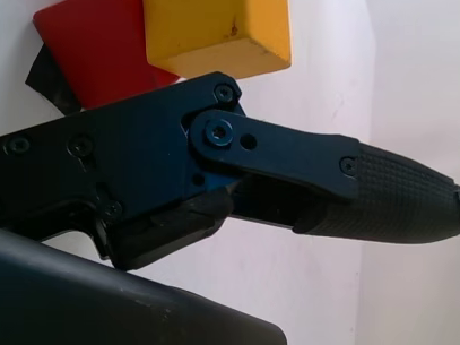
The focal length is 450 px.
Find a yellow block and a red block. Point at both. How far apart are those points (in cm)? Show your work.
Yellow block: at (214, 0), depth ≈ 16.1 cm
Red block: at (94, 31), depth ≈ 17.7 cm
Offset across the image ≈ 5.0 cm
Depth offset = 17.7 - 16.1 = 1.6 cm
Distance = √(offset across the image² + depth offset²) = √(5.0² + 1.6²) = 5.2 cm
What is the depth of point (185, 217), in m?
0.09
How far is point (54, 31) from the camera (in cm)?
18.4
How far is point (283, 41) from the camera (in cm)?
18.1
